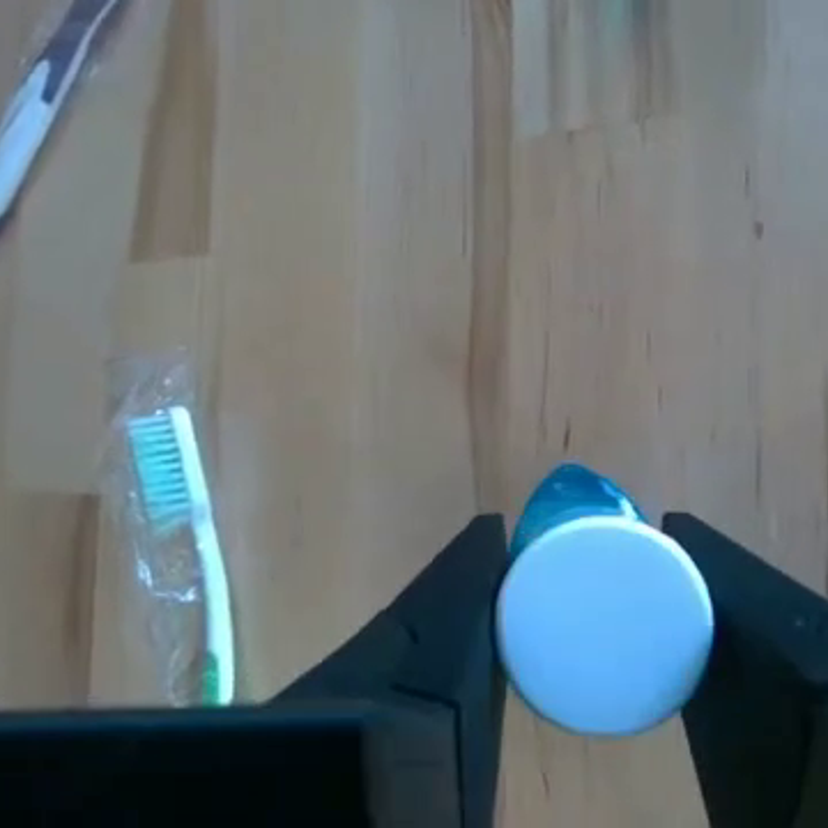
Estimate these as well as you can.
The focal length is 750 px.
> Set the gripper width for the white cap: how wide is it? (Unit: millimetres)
around 22 mm
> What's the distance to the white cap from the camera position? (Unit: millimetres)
around 78 mm
